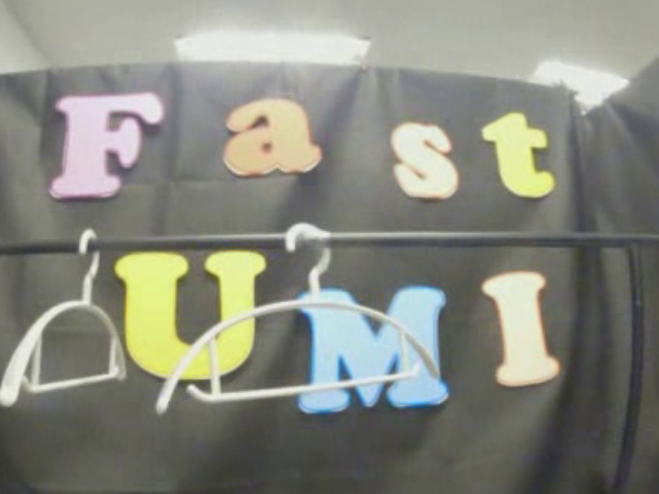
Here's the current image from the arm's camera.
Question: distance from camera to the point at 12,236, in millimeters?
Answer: 1147 mm

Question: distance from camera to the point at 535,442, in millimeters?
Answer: 1191 mm

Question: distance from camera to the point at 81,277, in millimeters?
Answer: 1157 mm

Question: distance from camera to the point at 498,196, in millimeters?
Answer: 1244 mm

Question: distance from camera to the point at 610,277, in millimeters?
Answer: 1110 mm

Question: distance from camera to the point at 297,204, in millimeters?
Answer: 1318 mm

